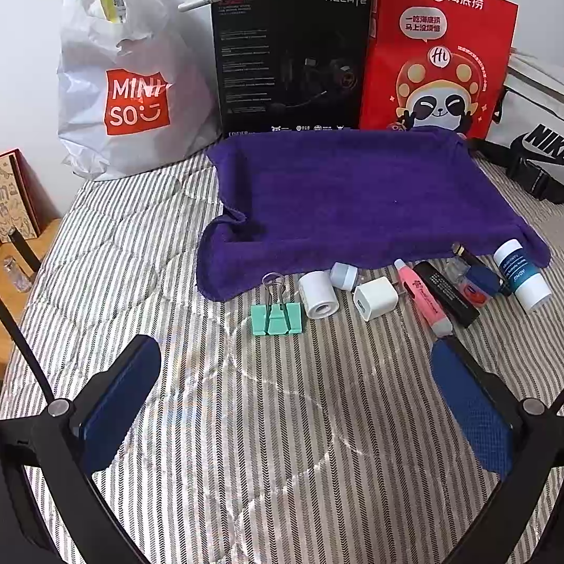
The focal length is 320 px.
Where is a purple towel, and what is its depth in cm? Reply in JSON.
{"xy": [308, 201], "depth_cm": 37.3}
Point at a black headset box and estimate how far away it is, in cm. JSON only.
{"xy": [291, 47], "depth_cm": 37.3}
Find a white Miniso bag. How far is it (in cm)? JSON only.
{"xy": [136, 101], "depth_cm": 32.6}
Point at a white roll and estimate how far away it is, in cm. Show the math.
Location: (315, 287)
Opposite edges: (312, 271), (324, 317)
Apparent span = sqrt((324 - 312)^2 + (317 - 271)^2) = 48 px
Physical span ≈ 4.1 cm
Depth = focal length * physical span / apparent span = 320 * 4.1 / 48 = 27.3 cm
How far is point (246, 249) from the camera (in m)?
0.281
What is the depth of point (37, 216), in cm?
59.9
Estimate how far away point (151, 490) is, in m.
0.167
